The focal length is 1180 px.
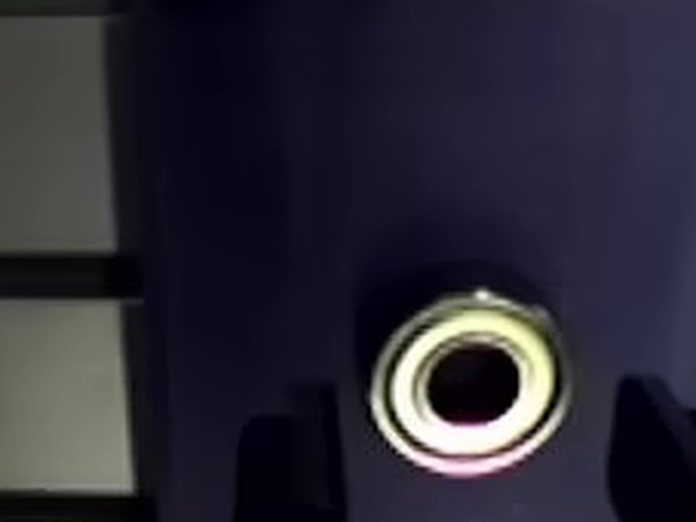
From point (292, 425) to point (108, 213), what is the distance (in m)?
0.06

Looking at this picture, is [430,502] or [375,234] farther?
[430,502]

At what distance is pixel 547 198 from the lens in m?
0.19

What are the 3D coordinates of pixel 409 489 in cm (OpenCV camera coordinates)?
(1.1, 4.2, 21.4)

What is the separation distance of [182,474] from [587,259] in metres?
0.08

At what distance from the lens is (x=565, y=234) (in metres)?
0.20

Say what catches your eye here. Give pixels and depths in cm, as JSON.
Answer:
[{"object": "bearing", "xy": [476, 385], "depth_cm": 19.9}, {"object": "dark tray", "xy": [234, 87], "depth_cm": 18.2}]

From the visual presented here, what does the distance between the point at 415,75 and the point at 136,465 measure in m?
0.09

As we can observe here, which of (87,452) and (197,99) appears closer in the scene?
(197,99)

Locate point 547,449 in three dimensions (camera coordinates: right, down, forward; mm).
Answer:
(37, 34, 213)

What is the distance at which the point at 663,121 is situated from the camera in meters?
0.19

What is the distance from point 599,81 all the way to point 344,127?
42mm

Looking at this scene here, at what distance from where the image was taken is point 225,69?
181 millimetres

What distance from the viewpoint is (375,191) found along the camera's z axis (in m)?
0.19

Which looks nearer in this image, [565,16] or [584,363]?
[565,16]

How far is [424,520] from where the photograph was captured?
0.714 ft

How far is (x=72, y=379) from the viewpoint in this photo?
0.21m

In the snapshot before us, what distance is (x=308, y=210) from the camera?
0.19 m
